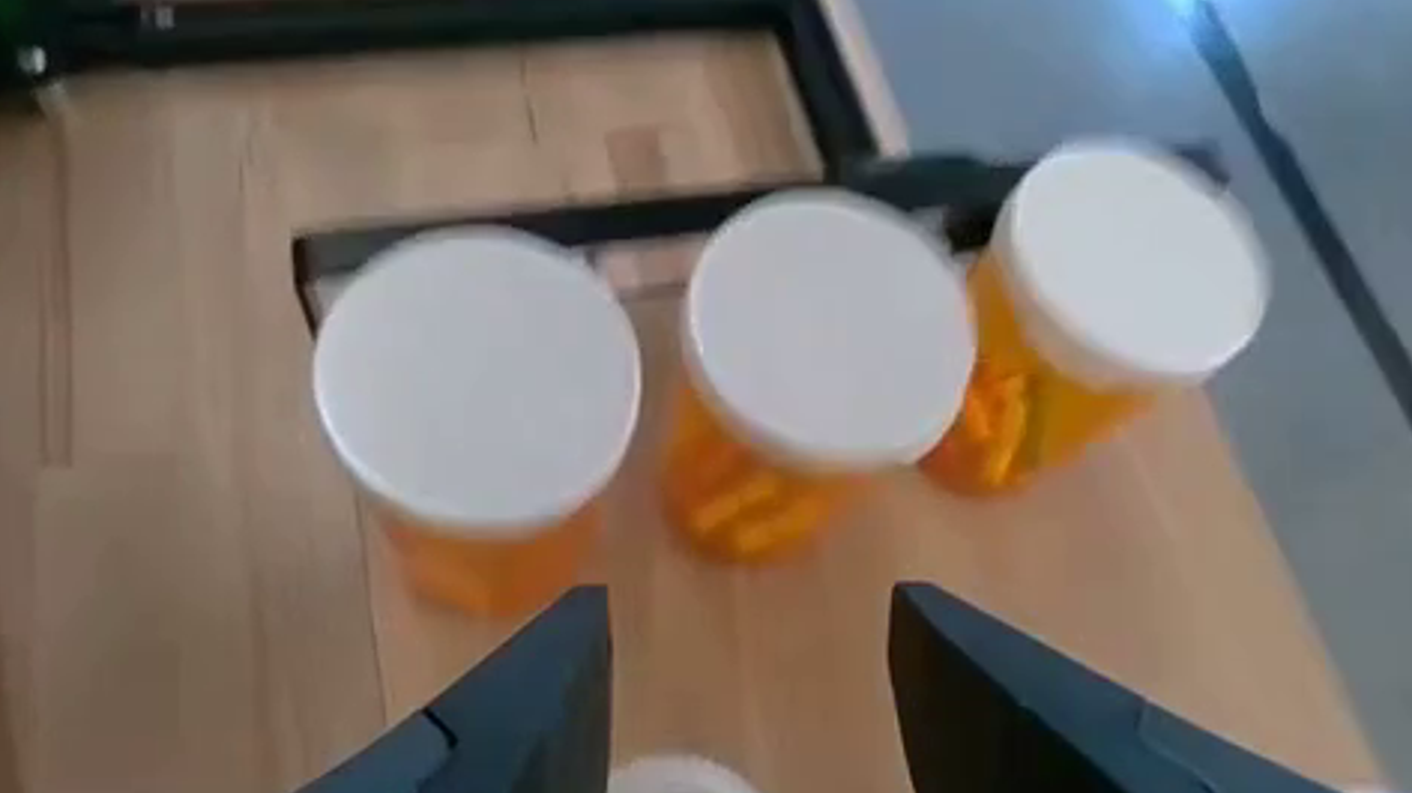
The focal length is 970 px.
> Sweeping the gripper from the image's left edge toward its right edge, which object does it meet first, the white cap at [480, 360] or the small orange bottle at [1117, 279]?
the white cap
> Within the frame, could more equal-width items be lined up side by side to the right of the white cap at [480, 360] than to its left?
yes
